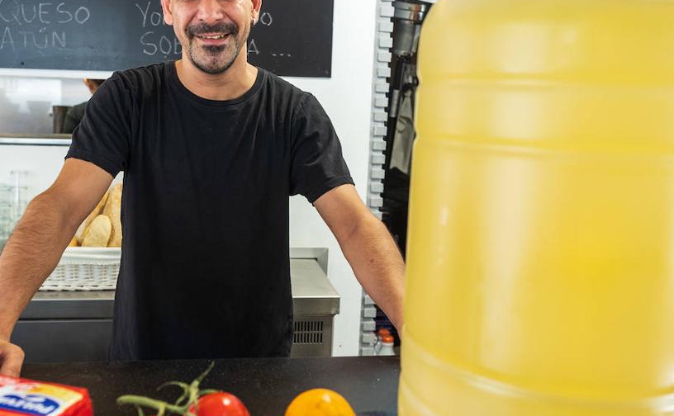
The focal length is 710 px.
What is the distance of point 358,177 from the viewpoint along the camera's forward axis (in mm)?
2881

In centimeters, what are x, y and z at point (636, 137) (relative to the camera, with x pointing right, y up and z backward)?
(24, 6, -59)

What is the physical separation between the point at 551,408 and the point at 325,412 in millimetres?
233

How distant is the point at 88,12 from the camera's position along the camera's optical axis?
2.62 m

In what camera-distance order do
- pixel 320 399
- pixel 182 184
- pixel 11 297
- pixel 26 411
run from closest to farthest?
pixel 26 411
pixel 320 399
pixel 11 297
pixel 182 184

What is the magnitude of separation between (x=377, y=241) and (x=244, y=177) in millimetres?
467

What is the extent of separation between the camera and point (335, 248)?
287 centimetres

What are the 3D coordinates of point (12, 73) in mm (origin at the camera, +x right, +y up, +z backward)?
(-1220, 508, -2616)

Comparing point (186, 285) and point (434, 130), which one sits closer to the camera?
point (434, 130)

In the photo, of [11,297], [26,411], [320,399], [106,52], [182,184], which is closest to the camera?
[26,411]

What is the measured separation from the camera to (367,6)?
9.18 feet

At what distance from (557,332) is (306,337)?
1.90 m

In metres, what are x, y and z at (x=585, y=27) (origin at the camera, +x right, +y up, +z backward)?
(0.20, 0.14, -0.58)

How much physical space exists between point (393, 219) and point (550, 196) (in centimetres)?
348

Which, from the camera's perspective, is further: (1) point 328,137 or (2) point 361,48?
(2) point 361,48

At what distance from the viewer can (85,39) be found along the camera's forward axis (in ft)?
8.62

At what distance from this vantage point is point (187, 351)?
1812 mm

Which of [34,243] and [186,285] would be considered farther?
[186,285]

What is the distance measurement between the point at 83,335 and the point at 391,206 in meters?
2.14

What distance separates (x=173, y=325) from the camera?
5.87 ft

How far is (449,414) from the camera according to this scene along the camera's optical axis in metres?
0.67

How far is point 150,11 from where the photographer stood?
105 inches

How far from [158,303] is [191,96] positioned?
21.1 inches
